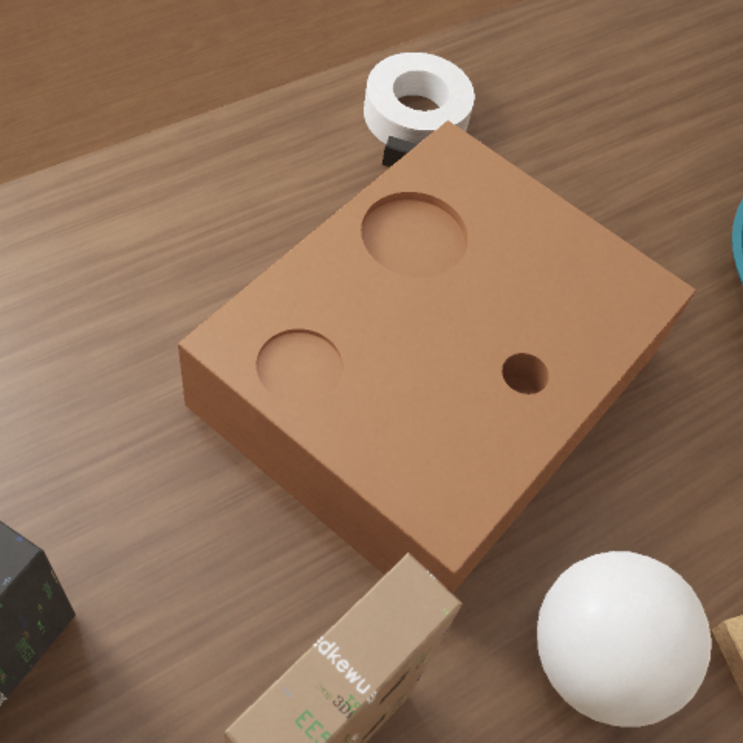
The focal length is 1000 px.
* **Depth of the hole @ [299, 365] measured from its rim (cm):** 0.3
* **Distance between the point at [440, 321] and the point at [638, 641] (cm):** 15.7
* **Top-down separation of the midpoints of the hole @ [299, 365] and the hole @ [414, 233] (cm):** 9.0
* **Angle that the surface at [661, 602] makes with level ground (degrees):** 11
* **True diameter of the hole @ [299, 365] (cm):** 3.6
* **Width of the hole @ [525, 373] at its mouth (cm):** 2.1
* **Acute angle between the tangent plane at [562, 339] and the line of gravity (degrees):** 90
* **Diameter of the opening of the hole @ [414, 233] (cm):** 5.0
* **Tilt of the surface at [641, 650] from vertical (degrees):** 66
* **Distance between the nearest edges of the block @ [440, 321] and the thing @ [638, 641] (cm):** 3.1
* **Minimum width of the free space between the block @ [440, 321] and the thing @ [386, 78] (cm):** 2.6
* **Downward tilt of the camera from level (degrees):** 59
